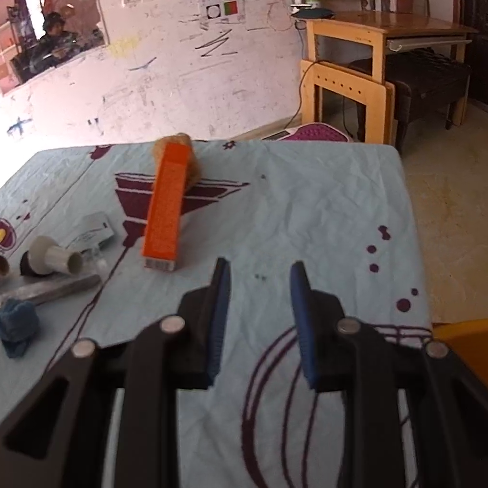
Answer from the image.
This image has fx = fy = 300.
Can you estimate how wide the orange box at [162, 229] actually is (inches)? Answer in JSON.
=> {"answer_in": 1.0}
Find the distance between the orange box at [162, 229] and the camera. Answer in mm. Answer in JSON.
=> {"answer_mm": 205}
